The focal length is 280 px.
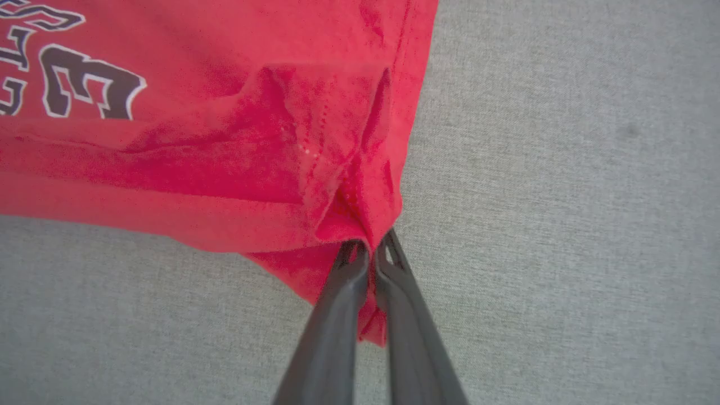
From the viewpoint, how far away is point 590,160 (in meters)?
0.147

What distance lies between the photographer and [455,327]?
0.140 metres

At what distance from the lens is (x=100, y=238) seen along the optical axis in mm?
151

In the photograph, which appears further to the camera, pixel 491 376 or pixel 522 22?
pixel 522 22

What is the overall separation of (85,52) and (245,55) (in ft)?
0.320

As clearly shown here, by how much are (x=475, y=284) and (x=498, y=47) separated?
134 mm

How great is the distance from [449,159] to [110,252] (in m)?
0.194

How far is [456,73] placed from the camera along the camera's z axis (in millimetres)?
155

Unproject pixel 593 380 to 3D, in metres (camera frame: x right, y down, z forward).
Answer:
(0.120, 0.093, 0.138)

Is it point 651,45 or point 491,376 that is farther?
point 651,45

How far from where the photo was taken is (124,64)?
150mm

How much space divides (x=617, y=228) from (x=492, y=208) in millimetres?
68

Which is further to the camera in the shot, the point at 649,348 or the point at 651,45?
the point at 651,45

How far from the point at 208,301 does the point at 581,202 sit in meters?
0.204

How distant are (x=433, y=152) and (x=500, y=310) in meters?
0.088

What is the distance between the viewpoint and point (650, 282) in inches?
5.55

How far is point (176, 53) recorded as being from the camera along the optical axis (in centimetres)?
15.2

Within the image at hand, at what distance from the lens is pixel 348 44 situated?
0.152 m

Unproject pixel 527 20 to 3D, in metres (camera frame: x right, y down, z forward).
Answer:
(0.100, -0.107, 0.162)

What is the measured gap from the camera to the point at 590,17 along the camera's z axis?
16.2cm

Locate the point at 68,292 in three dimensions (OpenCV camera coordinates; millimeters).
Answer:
(-168, 53, 152)
